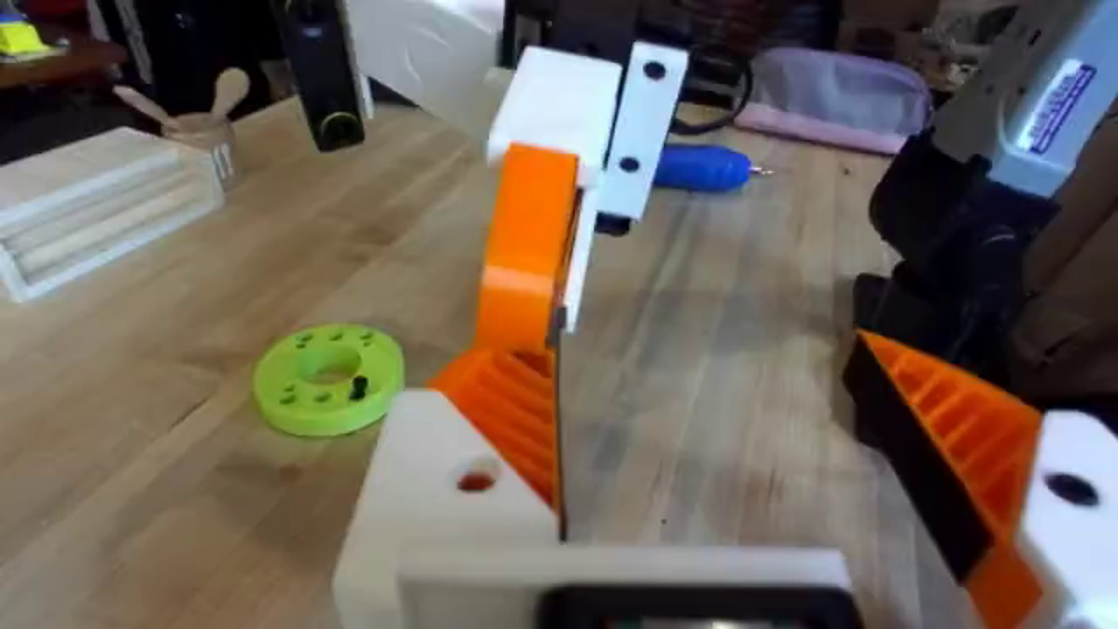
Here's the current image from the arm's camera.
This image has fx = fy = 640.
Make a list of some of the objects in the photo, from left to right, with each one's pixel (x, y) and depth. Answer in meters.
1. white wooden box: [67, 212], 0.495 m
2. wooden spoon: [142, 103], 0.560 m
3. small wooden cup: [205, 131], 0.592 m
4. wooden spoon: [233, 84], 0.587 m
5. green plastic disc: [341, 378], 0.409 m
6. blue screwdriver: [682, 166], 0.652 m
7. clear pink pouch: [835, 98], 0.769 m

